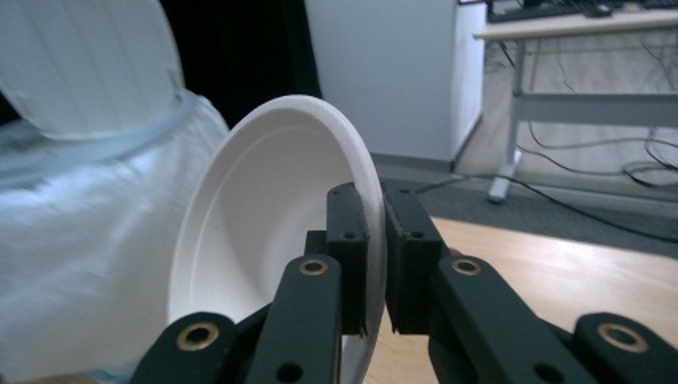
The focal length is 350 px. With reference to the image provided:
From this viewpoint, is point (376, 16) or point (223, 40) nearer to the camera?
point (223, 40)

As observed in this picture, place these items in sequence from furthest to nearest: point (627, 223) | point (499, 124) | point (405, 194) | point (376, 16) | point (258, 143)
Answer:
1. point (499, 124)
2. point (376, 16)
3. point (627, 223)
4. point (258, 143)
5. point (405, 194)

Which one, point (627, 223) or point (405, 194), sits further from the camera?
point (627, 223)

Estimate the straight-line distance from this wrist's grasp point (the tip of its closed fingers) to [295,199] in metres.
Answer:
0.091

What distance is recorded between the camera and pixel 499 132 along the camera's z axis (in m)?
2.199

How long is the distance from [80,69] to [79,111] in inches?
1.64

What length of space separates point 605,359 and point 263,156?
168mm

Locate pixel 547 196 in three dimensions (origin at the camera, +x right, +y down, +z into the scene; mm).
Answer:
(946, 20, 1564)

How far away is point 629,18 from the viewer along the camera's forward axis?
1.095 m

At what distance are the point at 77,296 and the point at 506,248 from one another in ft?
1.457

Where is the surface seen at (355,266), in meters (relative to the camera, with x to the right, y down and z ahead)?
(0.004, 0.017, 0.078)

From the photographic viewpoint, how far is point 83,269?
233mm

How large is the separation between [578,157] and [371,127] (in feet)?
3.573

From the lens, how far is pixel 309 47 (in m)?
1.821

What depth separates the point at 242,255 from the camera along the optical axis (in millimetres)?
202

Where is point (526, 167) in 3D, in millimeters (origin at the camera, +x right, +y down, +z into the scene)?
(977, -126, 1794)

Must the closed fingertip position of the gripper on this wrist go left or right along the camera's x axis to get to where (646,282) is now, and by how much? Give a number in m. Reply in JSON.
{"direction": "right", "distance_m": 0.320}

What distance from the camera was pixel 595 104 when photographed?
147.0cm

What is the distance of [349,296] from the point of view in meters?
0.079

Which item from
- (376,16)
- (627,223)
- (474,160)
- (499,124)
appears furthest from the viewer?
(499,124)

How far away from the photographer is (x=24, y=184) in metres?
0.214

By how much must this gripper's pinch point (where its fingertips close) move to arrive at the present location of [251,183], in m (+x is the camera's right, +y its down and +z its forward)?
(-0.059, -0.011, 0.088)

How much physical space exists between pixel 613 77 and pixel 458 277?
324.8cm

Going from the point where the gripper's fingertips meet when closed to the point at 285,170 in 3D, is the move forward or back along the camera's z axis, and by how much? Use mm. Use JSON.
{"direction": "forward", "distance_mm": 78}

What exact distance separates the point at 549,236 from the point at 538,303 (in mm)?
1168

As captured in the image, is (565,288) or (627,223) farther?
(627,223)

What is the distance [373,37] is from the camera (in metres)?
1.696
